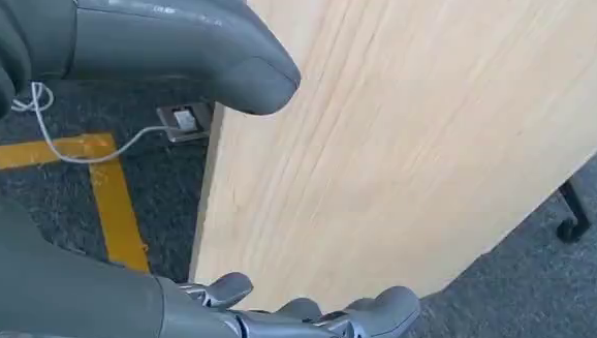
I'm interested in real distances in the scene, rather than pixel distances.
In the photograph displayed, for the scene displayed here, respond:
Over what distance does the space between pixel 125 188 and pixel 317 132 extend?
2.102ft

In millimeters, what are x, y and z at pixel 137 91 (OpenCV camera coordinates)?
(-361, -174, 1012)

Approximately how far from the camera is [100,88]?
0.988 m

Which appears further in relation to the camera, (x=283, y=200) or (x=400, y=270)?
(x=400, y=270)

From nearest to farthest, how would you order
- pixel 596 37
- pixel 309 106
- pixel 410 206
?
pixel 309 106 → pixel 596 37 → pixel 410 206

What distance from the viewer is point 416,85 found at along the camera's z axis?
31.9 centimetres

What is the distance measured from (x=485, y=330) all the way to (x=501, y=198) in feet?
1.239

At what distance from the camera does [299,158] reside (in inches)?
12.96

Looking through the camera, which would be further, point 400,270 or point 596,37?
point 400,270

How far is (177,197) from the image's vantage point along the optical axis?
0.868 meters

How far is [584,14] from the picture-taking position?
1.106 feet

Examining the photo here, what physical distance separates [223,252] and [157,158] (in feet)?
1.888

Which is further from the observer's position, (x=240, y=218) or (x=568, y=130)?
(x=568, y=130)

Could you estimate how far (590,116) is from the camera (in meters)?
0.489

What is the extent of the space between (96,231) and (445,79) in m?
0.675

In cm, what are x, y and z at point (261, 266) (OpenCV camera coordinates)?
(-3.6, 9.7, 44.4)

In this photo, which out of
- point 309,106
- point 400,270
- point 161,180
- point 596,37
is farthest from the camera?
point 161,180

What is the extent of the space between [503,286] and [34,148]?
0.970 metres

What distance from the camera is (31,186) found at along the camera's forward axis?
808 mm

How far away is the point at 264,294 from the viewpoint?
0.502 metres

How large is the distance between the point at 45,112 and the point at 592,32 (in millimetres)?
933

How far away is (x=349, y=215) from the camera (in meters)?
0.438

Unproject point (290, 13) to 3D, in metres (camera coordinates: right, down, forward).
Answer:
(-0.004, -0.079, 0.229)
